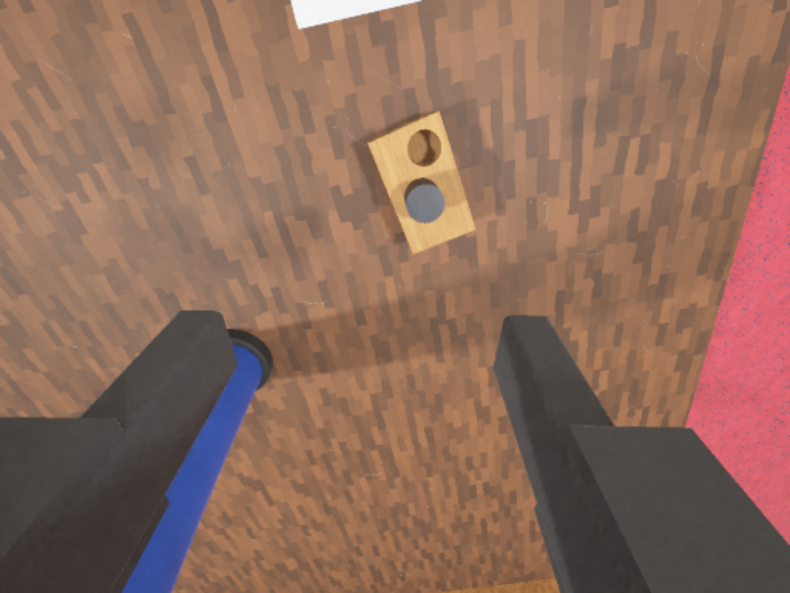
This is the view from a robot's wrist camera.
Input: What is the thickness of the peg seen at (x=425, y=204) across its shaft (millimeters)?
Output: approx. 31 mm
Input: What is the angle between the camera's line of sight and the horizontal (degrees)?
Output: approx. 63°
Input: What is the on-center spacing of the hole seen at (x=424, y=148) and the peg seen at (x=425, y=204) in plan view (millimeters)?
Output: approx. 39 mm
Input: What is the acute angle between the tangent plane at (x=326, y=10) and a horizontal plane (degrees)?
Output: approx. 0°
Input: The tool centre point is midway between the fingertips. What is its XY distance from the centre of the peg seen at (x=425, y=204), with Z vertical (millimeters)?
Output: approx. 39 mm
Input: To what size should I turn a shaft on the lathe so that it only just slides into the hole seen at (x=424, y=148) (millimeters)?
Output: approx. 29 mm
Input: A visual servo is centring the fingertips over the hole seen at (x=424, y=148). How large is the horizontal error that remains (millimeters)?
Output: approx. 58 mm
